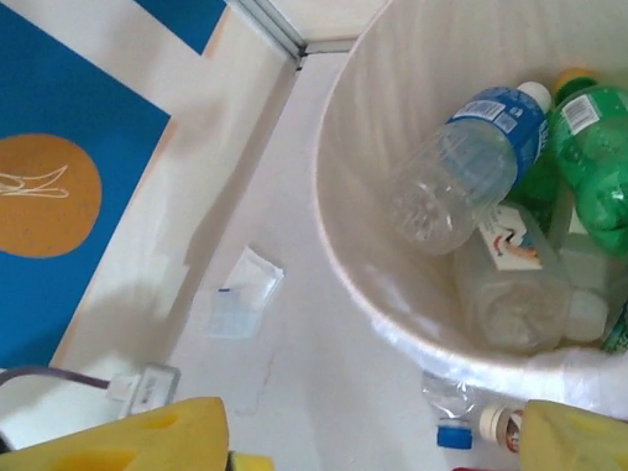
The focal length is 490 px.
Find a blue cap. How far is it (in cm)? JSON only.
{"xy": [453, 437], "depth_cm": 44.1}
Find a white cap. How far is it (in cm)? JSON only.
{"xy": [538, 93], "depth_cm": 34.6}
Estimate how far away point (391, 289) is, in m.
0.263
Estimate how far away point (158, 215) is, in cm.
76.0
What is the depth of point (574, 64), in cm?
35.8
